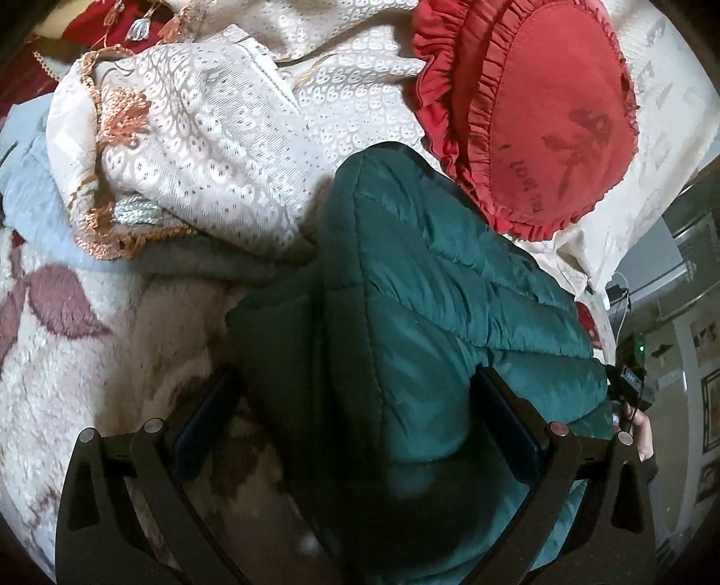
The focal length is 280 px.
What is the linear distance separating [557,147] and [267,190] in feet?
0.917

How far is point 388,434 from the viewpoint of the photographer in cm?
6.9

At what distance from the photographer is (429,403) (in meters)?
0.079

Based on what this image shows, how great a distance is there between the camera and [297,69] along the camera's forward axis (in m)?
0.145

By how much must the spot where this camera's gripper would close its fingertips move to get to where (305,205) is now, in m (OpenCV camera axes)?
(-0.027, -0.082, 0.010)

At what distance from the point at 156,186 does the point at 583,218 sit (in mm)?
617

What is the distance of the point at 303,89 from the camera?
0.498 feet

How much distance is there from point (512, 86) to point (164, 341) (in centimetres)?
28.8

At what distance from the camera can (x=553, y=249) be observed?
1.479 feet

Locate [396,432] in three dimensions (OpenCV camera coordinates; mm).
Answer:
(11, 38, 70)

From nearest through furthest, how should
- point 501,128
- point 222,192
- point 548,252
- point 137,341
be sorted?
point 137,341 < point 222,192 < point 501,128 < point 548,252

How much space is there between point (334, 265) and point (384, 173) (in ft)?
0.158

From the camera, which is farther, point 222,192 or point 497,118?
point 497,118

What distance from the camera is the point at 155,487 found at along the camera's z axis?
4.1cm

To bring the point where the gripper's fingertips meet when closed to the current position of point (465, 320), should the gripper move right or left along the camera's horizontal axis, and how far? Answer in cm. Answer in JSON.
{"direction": "right", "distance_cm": 4.4}

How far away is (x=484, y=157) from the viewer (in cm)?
22.5

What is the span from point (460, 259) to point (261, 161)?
104mm

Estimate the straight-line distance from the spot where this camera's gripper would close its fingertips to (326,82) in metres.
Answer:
0.194

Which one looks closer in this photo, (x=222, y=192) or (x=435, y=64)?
(x=222, y=192)

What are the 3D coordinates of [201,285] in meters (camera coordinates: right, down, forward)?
(-0.066, -0.004, 0.106)

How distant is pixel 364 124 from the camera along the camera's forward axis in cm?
19.1

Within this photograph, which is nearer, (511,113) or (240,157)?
(240,157)

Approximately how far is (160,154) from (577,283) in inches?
26.21

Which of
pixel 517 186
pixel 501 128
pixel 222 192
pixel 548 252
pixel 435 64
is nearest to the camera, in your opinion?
pixel 222 192

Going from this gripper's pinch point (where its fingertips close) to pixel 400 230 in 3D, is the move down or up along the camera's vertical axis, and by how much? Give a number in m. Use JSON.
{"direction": "up", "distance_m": 0.059}

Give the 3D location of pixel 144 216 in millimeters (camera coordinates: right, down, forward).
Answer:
(-84, -31, 83)

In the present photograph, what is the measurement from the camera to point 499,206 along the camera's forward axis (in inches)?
11.00
